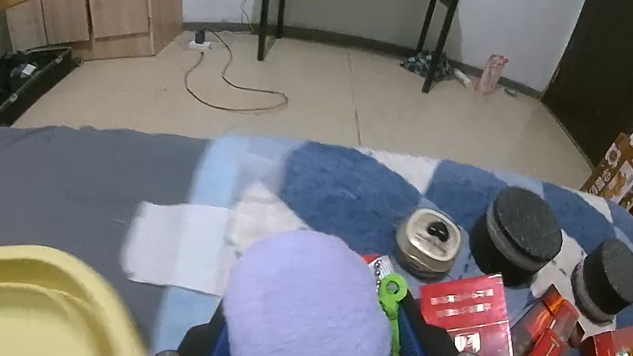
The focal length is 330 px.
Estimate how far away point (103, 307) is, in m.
0.144
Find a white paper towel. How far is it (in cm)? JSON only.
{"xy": [181, 246], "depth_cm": 20.5}
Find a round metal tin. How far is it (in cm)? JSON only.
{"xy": [428, 241], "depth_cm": 20.1}
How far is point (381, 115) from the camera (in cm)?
125.4
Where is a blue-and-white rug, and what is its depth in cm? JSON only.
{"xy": [345, 184], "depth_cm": 25.7}
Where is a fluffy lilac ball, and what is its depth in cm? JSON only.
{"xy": [303, 321], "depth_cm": 9.0}
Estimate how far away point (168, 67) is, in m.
1.281
